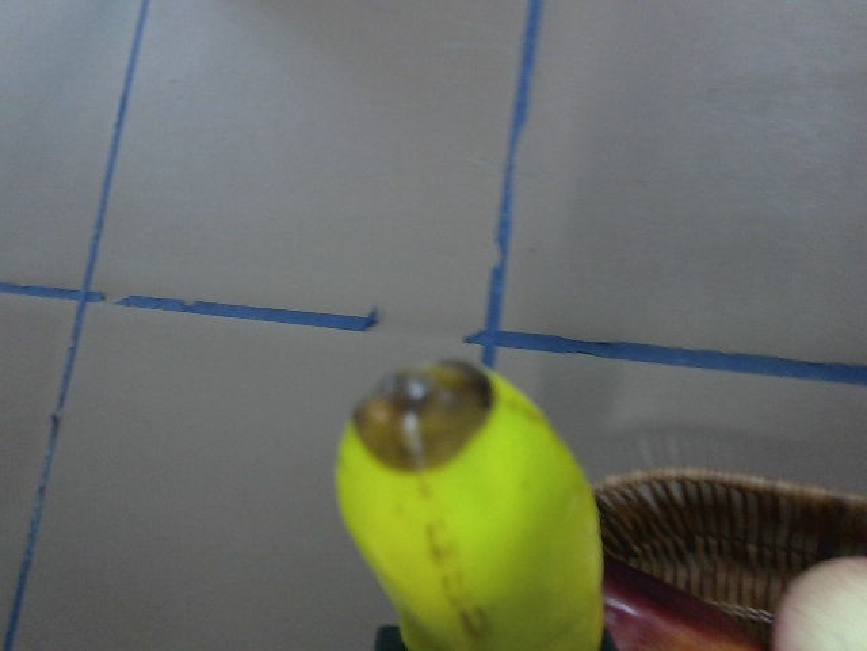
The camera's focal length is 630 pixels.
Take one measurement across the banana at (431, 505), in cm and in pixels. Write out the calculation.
Real span ≈ 5.3 cm
Edge pixels: (339, 505), (595, 505)
Span in pixels = 595 - 339 = 256 px
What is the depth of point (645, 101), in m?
0.377
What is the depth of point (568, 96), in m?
0.400
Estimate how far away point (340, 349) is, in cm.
44.0
